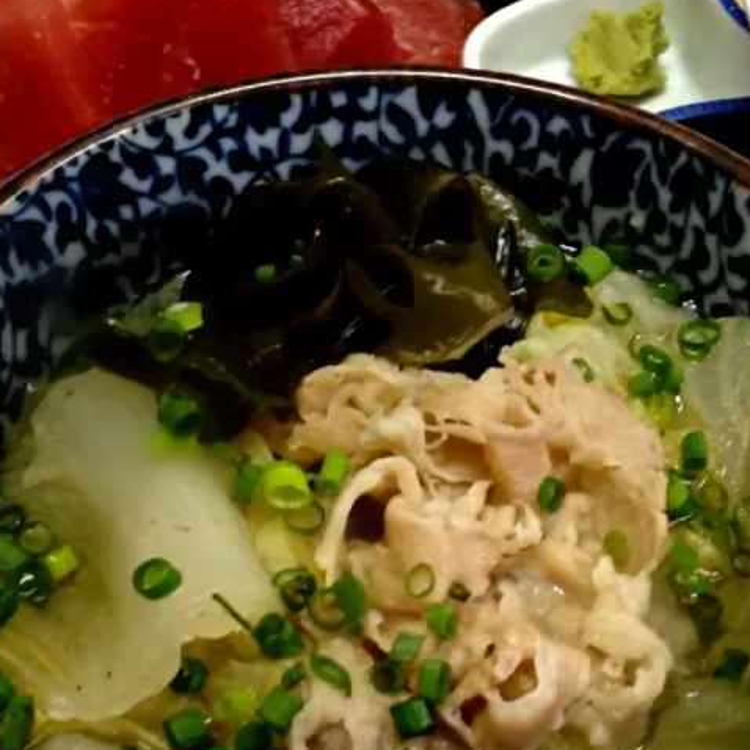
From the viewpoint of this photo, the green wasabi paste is 39.0 cm away.
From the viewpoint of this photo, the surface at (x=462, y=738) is 26.8 cm away.
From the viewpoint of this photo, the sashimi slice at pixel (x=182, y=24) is 35.6 cm away.
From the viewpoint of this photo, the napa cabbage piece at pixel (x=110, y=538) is 27.9 cm away.
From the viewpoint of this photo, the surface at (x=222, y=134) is 30.0 cm away.
